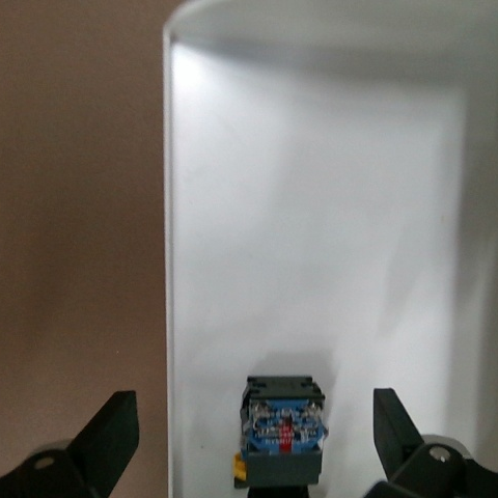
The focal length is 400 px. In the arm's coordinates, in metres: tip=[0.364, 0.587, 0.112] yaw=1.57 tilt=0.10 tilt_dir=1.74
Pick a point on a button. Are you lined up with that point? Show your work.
Button: pixel (281, 427)
Spot straight below the gripper: (251, 360)
Gap right in the image ≈ 0.012 m
Gap up in the image ≈ -0.024 m
Image right, in the arm's axes = (cos(yaw), sin(yaw)) = (cos(1.57), sin(1.57)) = (0.001, 1.000)
Image up, in the arm's axes = (-sin(yaw), cos(yaw)) = (-1.000, 0.001)
Move = gap right · image right + gap up · image up = 0.012 · (0.001, 1.000) + (-0.024) · (-1.000, 0.001) = (0.024, 0.012) m
Goal = tip + move = (0.364, 0.587) + (0.024, 0.012) = (0.388, 0.599) m
Distance to move = √(0.024² + 0.012²) = 0.027 m
Lined up (within 0.02 m)? 0.027 ≥ 0.02, so no
